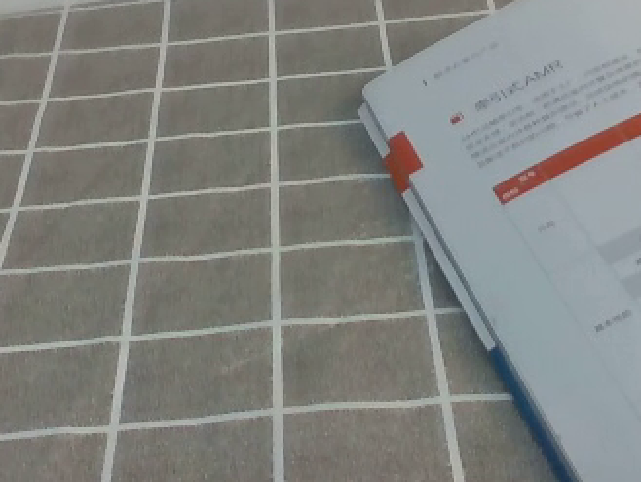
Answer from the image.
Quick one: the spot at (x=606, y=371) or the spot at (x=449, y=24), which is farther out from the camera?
The spot at (x=449, y=24)
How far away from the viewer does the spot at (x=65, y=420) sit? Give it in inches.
13.9 in
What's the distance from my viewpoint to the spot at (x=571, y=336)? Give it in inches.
13.5 in
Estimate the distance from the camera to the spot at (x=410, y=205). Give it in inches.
16.5 in
